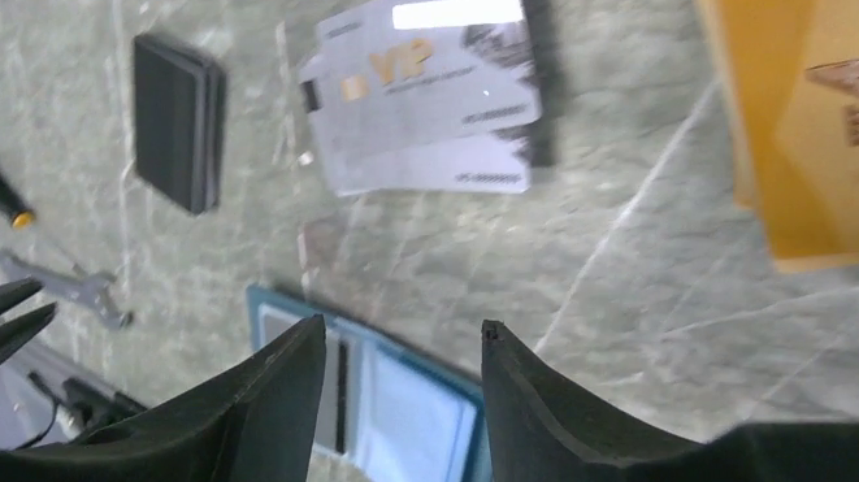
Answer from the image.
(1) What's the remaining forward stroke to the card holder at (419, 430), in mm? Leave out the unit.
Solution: 35
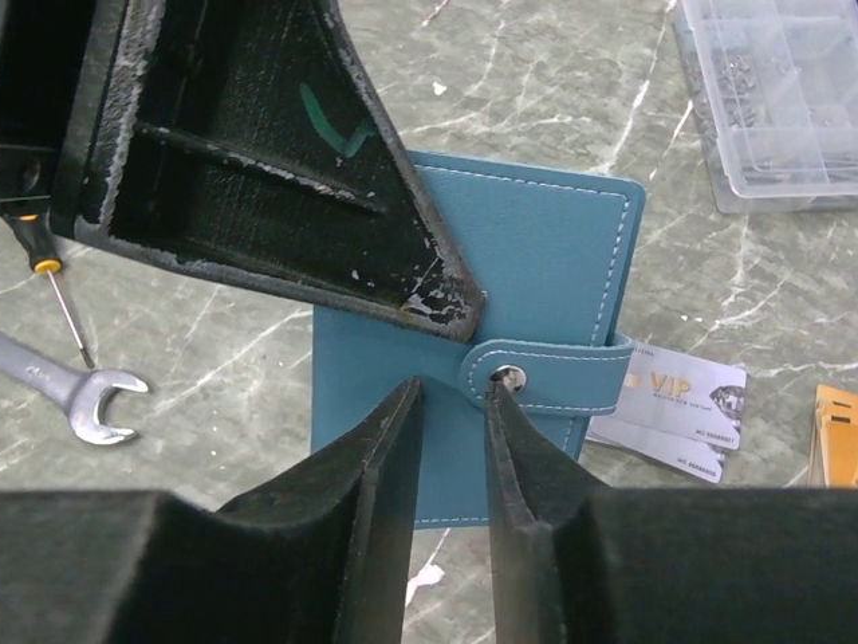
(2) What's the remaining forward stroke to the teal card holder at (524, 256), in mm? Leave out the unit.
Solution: 21
